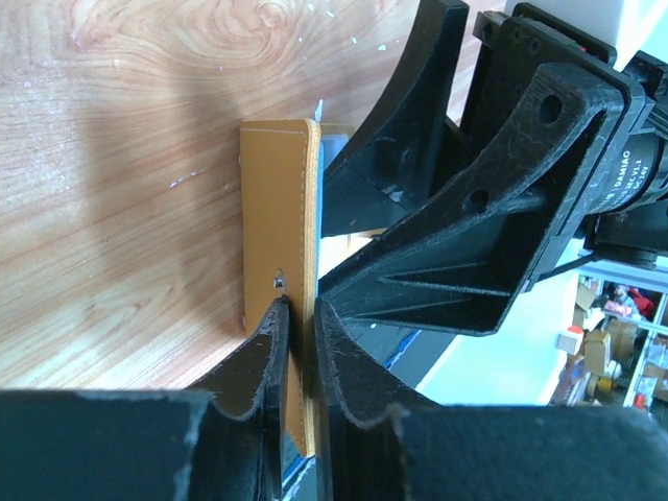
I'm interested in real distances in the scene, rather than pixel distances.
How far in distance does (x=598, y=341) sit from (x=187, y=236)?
4913 mm

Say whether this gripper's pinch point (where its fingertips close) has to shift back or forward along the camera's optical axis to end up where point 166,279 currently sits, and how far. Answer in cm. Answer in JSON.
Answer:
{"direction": "forward", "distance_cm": 2.7}

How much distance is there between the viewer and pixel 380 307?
179 mm

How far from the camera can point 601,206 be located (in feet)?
0.58

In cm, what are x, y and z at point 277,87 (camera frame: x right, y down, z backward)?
(-2.6, -7.3, -20.0)

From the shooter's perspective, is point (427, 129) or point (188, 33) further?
point (427, 129)

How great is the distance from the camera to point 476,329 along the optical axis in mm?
182

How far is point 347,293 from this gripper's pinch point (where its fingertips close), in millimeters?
24

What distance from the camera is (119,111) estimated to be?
14.8cm

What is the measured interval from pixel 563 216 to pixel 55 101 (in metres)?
0.16

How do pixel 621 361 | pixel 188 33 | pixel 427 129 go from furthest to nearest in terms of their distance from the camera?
1. pixel 621 361
2. pixel 427 129
3. pixel 188 33

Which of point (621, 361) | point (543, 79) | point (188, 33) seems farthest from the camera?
point (621, 361)

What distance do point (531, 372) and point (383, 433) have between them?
76.8 centimetres

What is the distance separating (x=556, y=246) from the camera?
163 mm

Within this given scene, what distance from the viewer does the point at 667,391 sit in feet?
13.66

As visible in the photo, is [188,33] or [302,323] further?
[188,33]

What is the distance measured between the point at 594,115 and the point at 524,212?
3.8 centimetres

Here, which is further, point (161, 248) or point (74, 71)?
point (161, 248)

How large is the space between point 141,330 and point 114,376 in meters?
0.02

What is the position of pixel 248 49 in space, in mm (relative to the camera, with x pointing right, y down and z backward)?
(-35, -83, -184)

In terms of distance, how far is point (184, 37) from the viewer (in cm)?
16.1

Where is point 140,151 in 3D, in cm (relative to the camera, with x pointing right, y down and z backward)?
(-6.9, -3.5, -15.7)

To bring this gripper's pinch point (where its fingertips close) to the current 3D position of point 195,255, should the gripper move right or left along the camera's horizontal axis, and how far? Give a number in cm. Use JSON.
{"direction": "left", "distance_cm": 4.7}

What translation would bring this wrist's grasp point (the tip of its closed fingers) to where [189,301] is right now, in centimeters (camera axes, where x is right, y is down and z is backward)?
(-5.1, 0.2, -3.8)

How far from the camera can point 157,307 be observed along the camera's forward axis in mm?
175

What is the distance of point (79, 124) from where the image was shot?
0.14 m

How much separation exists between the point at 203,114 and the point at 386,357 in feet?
0.74
